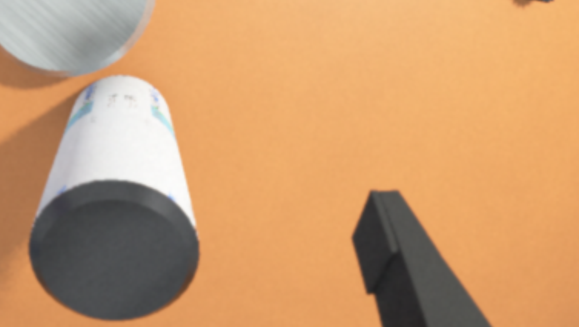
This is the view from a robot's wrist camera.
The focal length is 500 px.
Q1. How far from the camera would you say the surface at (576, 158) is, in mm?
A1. 379

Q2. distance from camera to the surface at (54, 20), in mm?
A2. 194

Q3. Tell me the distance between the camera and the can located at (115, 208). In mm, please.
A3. 132

